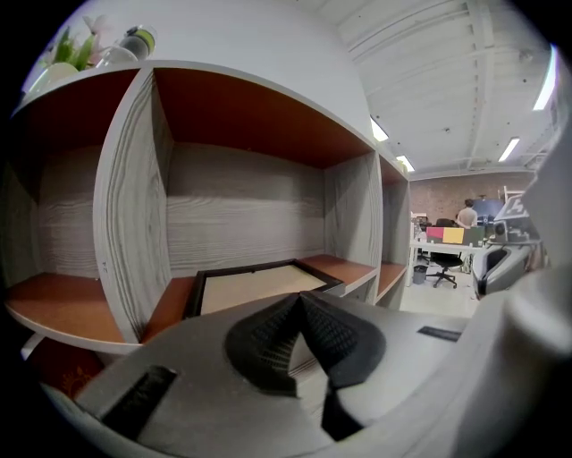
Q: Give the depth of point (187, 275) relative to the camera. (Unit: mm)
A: 160 mm
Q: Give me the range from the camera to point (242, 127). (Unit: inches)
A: 6 in
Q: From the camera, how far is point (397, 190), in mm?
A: 358 mm
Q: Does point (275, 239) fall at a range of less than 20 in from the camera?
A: yep
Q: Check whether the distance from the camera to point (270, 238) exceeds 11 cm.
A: yep
